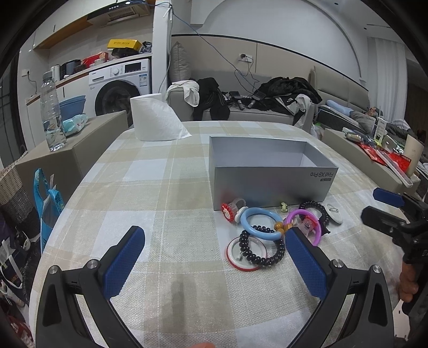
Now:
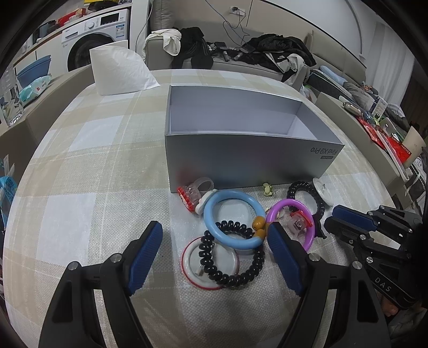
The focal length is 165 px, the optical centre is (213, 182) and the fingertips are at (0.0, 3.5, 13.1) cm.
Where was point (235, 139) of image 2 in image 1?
[261, 170]
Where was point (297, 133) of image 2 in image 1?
[305, 167]
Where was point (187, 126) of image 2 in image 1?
[226, 163]
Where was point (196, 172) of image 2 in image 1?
[233, 193]
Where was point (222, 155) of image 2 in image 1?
[252, 182]
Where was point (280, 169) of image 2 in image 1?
[291, 190]
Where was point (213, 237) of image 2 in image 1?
[249, 234]
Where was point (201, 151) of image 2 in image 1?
[238, 179]
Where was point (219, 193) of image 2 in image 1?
[250, 209]
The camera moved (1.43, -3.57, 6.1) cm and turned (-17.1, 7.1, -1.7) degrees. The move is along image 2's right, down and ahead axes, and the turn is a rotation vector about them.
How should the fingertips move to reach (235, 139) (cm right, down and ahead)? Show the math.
Match in image 1: (261, 170)
Lens distortion: small
With the camera's turn undone = (261, 170) rotated by (17.1, -7.1, 1.7) degrees = (243, 120)
Shift in y = 120 - 139 = -19 px
Pixels from centre = 120 - 182 = -62 px
Depth = (focal length * move down - pixels from centre * move ahead) / shift = (165 * (-3.57) - (-62) * 6.1) / (-19) = (-589.05 - (-378.2)) / (-19) = -210.85 / (-19) = 11.1 cm
Right of the camera = (x - centre x) * depth / focal length = (235 - 213) * 11.1 / 165 = 1.5 cm
Down from the camera = (y - centre y) * depth / focal length = (139 - 182) * 11.1 / 165 = -2.9 cm
Offset = (right, down, depth) - fingertips = (1.5, -2.9, 11.1) - (0.0, 3.5, 13.1) = (1.5, -6.4, -2.0) cm
Between the fingers? no
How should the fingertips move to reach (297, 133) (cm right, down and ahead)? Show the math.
Match in image 1: (305, 167)
Lens distortion: too large to triangulate
Estimated depth: about 21.3 cm
Right of the camera: about 12.3 cm
Down from the camera: about -7.2 cm
Offset = (right, down, depth) - fingertips = (12.3, -7.2, 21.3) - (0.0, 3.5, 13.1) = (12.3, -10.7, 8.2) cm
Between the fingers? no
